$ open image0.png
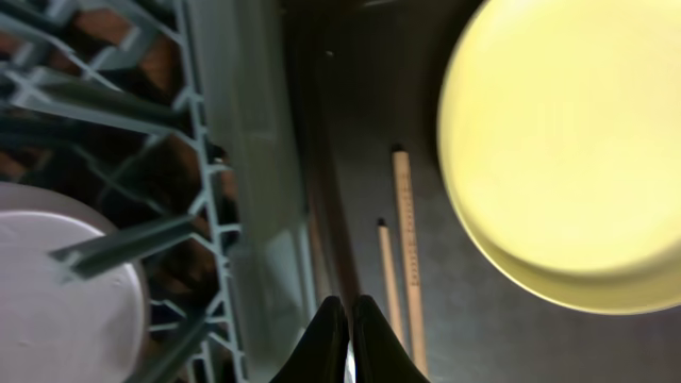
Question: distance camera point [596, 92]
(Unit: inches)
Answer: 7.2

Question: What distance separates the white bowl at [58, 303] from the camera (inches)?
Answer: 4.6

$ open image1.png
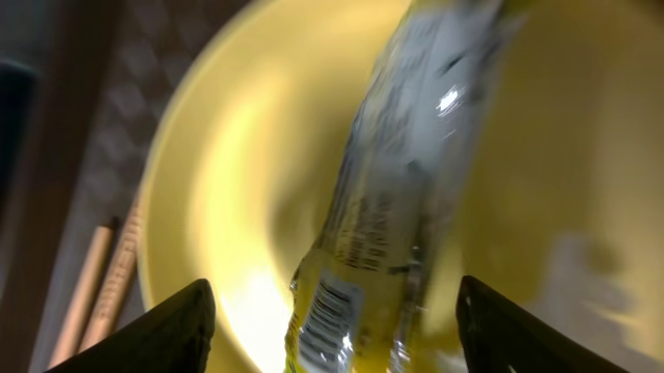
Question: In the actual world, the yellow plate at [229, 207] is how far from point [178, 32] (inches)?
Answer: 2.7

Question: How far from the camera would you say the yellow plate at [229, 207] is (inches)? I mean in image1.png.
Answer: 4.8

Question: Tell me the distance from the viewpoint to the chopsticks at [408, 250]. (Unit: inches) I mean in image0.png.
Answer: 7.6

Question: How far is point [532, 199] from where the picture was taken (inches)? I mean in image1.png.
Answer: 4.4

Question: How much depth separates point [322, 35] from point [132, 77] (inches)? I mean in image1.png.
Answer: 0.9

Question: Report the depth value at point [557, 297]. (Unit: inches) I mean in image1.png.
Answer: 4.5

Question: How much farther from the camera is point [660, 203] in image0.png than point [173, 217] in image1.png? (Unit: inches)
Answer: 2.8

